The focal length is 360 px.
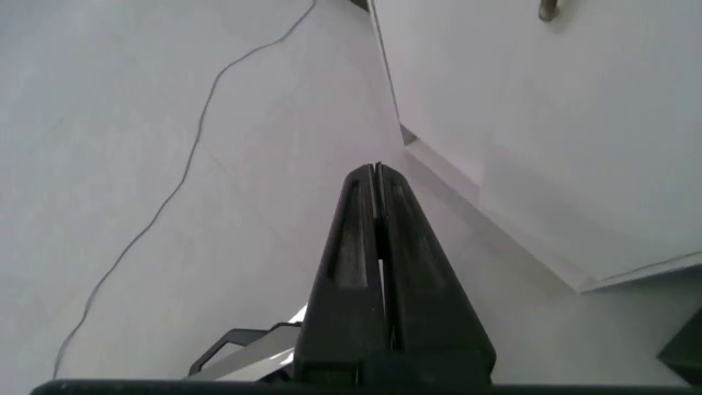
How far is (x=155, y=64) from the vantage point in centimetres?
128.1

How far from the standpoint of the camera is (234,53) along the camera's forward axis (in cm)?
116.9

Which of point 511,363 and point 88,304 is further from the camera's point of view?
point 88,304

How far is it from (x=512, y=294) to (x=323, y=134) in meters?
0.591

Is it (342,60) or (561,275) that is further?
(342,60)

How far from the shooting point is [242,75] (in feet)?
3.697

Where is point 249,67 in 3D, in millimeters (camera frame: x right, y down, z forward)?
(-313, -404, 1128)

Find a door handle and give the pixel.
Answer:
(551,9)

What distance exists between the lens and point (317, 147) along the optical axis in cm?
95.5

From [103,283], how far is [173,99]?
622 mm

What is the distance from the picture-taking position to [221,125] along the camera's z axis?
110.6 centimetres

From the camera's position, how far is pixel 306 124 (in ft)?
3.249

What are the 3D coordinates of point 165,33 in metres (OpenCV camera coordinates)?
(-0.675, -0.597, 1.311)

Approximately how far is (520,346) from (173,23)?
147.7 centimetres

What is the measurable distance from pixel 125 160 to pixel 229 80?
0.446 meters

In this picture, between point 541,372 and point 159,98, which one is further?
point 159,98

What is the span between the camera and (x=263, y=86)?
108.5 centimetres

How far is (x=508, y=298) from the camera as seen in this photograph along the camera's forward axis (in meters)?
0.704
